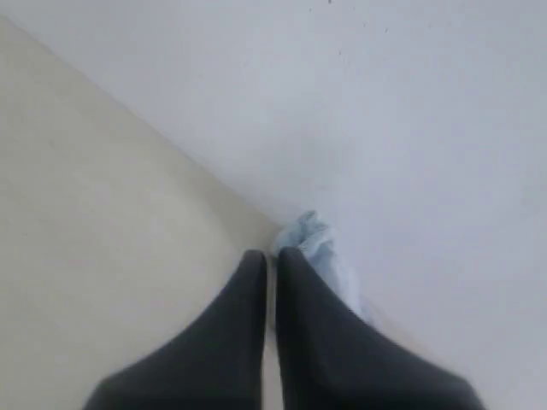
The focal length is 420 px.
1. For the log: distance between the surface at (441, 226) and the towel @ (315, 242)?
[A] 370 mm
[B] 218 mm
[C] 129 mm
[B]
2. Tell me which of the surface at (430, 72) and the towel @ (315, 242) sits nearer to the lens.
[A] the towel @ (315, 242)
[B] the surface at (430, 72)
[B]
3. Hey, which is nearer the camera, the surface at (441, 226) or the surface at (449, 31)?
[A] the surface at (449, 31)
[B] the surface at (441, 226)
[A]
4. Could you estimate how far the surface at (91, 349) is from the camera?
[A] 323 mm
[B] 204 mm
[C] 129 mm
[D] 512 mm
[A]
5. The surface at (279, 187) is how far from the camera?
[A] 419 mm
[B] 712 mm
[B]
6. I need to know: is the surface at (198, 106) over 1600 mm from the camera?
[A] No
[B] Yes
[A]
